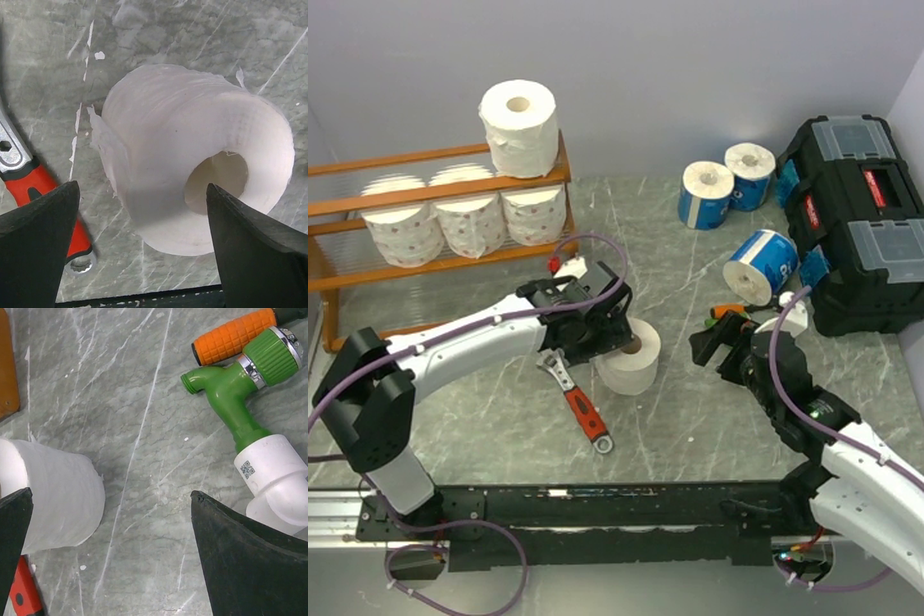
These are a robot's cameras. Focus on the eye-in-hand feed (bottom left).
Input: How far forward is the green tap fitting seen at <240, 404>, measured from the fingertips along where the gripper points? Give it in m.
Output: 0.086 m.
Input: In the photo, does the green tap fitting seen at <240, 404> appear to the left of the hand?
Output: No.
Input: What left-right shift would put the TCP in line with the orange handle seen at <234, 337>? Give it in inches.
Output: 3.8 in to the right.
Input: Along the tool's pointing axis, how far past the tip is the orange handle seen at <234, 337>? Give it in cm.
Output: 13.6 cm.
